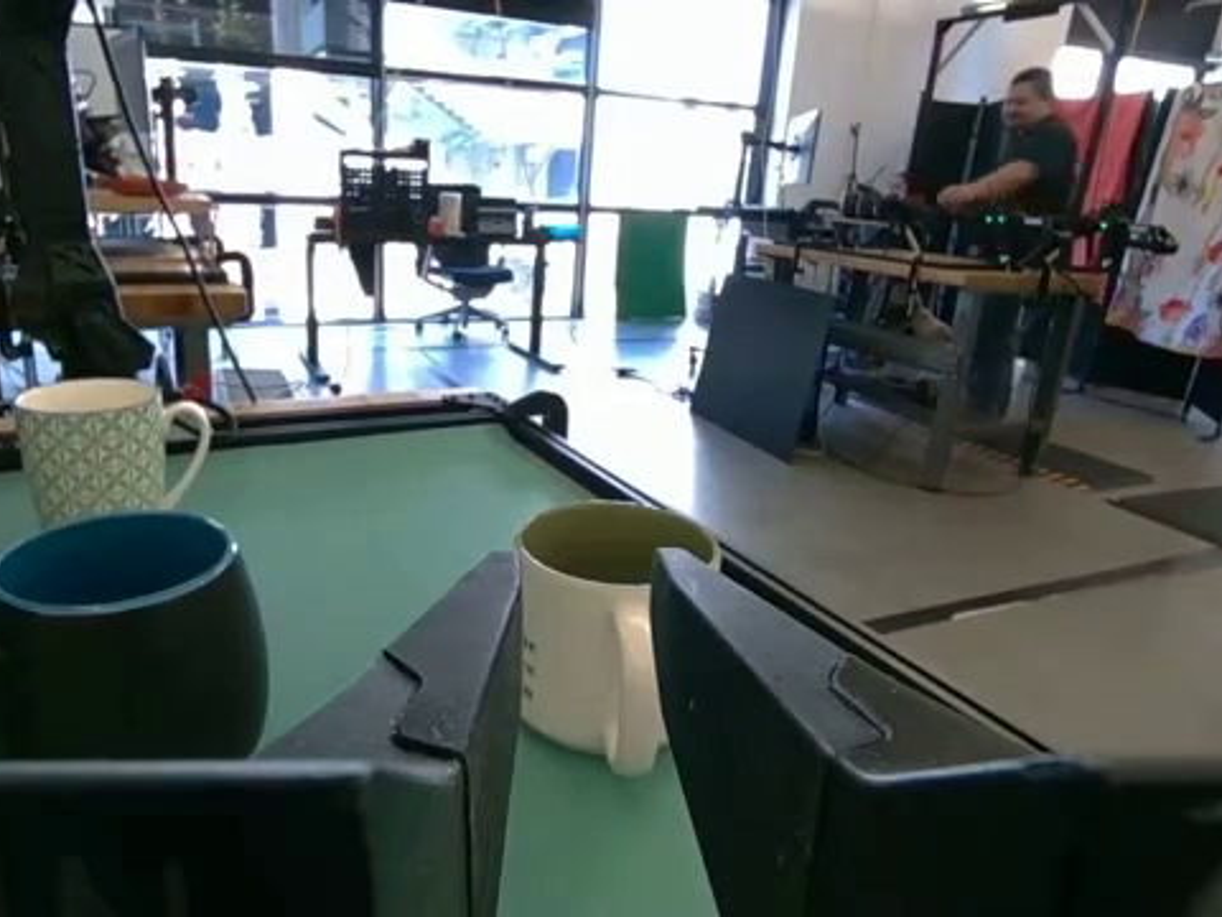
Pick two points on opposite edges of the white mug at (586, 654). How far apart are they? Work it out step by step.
True span ≈ 12.0 cm
Opposite edges: (560, 742), (631, 506)
Apparent span = √((631 − 560)² + (742 − 506)²) = 246 px
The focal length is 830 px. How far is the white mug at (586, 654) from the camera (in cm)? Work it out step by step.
Depth = focal length × true span ÷ apparent span = 830 × 12.0 ÷ 246 = 40.5 cm
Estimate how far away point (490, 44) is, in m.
4.320
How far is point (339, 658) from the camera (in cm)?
42.6
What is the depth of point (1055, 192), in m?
2.901
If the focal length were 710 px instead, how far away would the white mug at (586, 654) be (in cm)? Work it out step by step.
Depth = focal length × true span ÷ apparent span = 710 × 12.0 ÷ 246 = 34.6 cm
